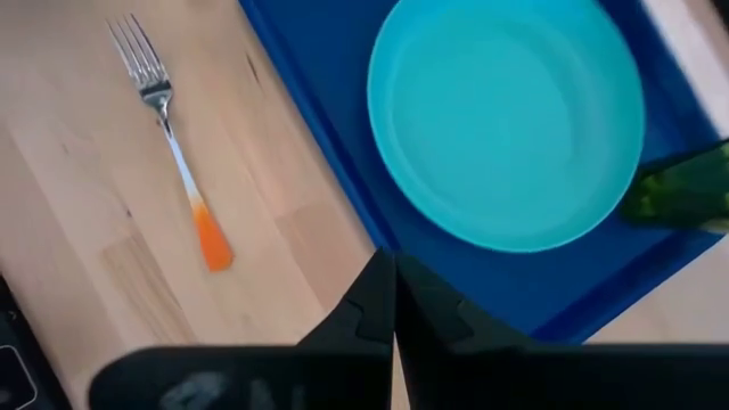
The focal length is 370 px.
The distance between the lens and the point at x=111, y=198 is twenty-eight centimetres.
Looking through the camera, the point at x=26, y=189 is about twenty-seven centimetres away.
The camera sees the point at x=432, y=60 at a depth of thirty-three centimetres.
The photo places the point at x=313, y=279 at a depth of thirty centimetres.
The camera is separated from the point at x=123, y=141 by twenty-eight centimetres.
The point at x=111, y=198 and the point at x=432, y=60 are twenty-nine centimetres apart.
